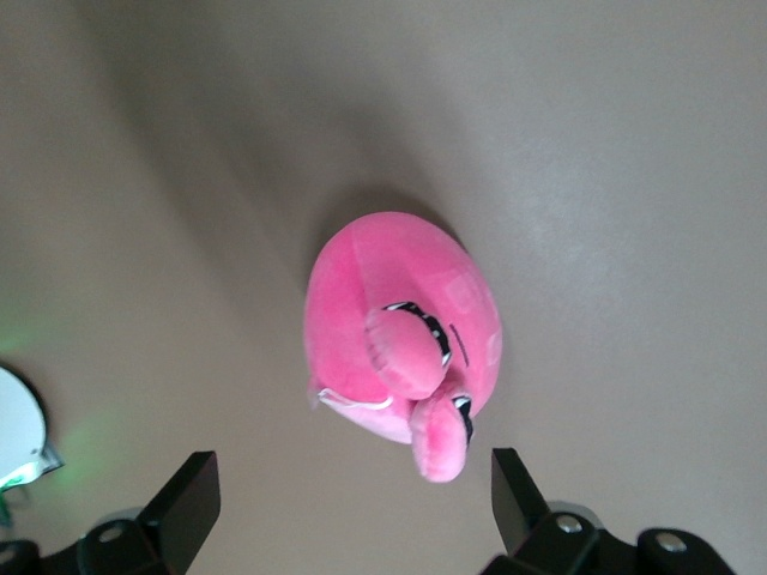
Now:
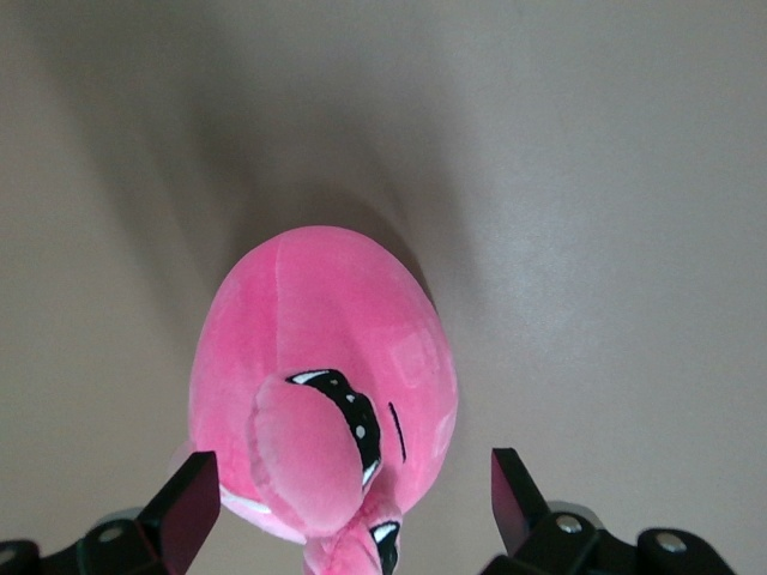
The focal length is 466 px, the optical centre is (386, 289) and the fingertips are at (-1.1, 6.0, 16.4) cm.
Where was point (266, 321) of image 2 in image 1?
[356, 282]
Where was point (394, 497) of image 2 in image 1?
[464, 385]
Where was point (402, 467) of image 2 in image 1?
[466, 370]
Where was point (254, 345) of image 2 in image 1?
[351, 299]
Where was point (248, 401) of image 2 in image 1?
[355, 336]
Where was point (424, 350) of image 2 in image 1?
[469, 286]
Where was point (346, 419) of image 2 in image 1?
[426, 325]
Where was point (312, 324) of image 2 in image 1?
[388, 278]
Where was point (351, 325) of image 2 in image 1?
[415, 275]
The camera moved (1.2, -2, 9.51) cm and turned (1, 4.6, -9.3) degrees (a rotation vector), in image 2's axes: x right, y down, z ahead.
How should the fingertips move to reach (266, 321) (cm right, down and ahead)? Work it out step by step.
In image 1: (356, 282)
Lens distortion: small
With the camera's turn undone = (356, 282) rotated by (-1, -4.6, 9.3) degrees = (319, 282)
Disparity in x = 319 - 266 = 53 px
Pixels from centre = 319 - 386 = -67 px
Depth = (focal length * move right - pixels from centre * move ahead) / disparity = (466 * 1.2 - (-67) * 9.51) / 53 = (559.2 - (-637.17)) / 53 = 1196.37 / 53 = 22.6 cm
Right of the camera = (x - centre x) * depth / focal length = (266 - 386) * 22.6 / 466 = -5.8 cm
Down from the camera = (y - centre y) * depth / focal length = (321 - 289) * 22.6 / 466 = 1.6 cm
Offset = (right, down, depth) - fingertips = (-5.8, 1.6, 22.6) - (-1.1, 6.0, 16.4) = (-4.7, -4.4, 6.2) cm
Between the fingers? no
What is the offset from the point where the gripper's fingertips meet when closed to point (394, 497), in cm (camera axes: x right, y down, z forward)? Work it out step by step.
In image 1: (464, 385)
Lens distortion: small
With the camera's turn undone = (464, 385) rotated by (-1, -4.6, 9.3) degrees = (409, 401)
Disparity in y = 401 - 497 = -96 px
Pixels from centre = 401 - 289 = 112 px
Depth = (focal length * move down - pixels from centre * move ahead) / disparity = (466 * (-2) - 112 * 9.51) / (-96) = (-932 - 1065.12) / (-96) = -1997.12 / (-96) = 20.8 cm
Right of the camera = (x - centre x) * depth / focal length = (394 - 386) * 20.8 / 466 = 0.4 cm
Down from the camera = (y - centre y) * depth / focal length = (497 - 289) * 20.8 / 466 = 9.3 cm
Offset = (right, down, depth) - fingertips = (0.4, 9.3, 20.8) - (-1.1, 6.0, 16.4) = (1.5, 3.3, 4.4) cm
Between the fingers? no
